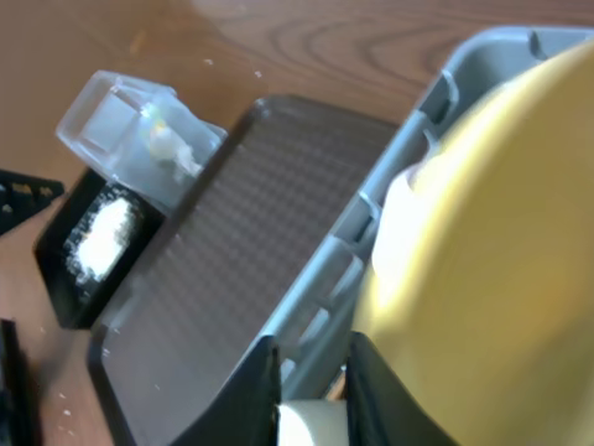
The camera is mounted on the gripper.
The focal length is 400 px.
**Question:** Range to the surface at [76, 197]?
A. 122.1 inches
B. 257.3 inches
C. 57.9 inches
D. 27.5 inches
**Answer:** D.

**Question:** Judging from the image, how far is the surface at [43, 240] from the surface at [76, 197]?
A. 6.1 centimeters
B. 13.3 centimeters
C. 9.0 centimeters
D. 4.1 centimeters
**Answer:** C.

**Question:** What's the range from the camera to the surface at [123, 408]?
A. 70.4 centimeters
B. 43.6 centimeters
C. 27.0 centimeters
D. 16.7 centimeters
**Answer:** B.

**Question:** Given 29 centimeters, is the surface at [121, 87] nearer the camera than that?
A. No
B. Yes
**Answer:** A.

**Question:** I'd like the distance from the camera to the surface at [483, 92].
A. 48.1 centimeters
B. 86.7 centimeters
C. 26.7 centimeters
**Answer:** C.

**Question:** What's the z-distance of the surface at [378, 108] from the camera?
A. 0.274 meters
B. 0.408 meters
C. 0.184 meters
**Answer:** B.

